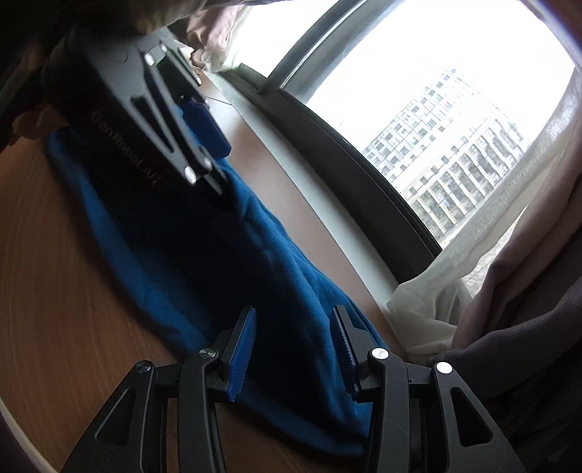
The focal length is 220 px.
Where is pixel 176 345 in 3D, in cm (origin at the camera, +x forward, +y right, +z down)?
(10.5, -6.6, 5.4)

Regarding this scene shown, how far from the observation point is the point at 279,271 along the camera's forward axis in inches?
4.91

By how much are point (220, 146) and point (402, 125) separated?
1.325 ft

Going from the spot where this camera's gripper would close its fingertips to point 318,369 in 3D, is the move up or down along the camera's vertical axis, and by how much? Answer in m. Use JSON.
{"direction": "down", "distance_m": 0.031}

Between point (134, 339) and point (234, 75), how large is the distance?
95.0 cm

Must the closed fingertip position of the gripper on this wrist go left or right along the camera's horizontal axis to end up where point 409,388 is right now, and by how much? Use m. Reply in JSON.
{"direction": "right", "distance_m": 0.039}

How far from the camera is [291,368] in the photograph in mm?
124

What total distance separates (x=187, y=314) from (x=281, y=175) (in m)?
0.28

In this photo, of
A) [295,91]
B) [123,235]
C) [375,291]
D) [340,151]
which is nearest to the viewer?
[123,235]

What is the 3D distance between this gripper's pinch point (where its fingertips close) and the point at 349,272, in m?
0.17

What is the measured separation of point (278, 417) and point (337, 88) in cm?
64.1

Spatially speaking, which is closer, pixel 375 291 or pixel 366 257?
pixel 375 291

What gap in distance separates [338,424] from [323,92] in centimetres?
65.8

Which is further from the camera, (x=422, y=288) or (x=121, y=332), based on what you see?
(x=422, y=288)

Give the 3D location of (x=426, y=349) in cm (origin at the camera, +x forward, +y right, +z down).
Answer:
(22.6, 16.8, 12.7)

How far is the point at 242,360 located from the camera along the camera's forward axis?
0.261ft

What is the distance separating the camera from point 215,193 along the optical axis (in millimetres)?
112

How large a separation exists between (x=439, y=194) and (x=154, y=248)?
0.44m

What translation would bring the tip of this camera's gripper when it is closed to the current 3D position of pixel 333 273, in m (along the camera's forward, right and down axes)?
(0.128, 0.045, -0.009)

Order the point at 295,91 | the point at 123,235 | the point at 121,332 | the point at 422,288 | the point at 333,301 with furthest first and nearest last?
the point at 295,91
the point at 422,288
the point at 333,301
the point at 123,235
the point at 121,332

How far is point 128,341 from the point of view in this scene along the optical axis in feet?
0.29

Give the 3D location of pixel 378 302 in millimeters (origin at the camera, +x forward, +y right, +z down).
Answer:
(281, 115, 72)

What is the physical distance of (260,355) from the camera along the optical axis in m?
0.12

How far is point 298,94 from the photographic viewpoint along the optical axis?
55.2 cm

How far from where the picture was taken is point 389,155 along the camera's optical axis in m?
0.40

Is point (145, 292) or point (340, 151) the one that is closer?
point (145, 292)

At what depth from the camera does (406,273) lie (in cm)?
35.2
